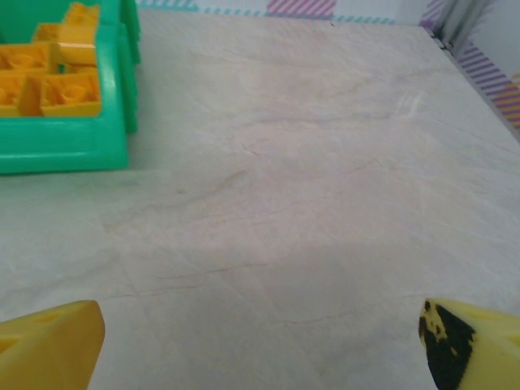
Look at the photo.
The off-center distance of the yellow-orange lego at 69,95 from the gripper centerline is 4.5 in left.
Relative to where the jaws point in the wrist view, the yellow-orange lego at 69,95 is 1.7 in up.
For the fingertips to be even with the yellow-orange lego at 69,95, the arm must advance 5.2 in.
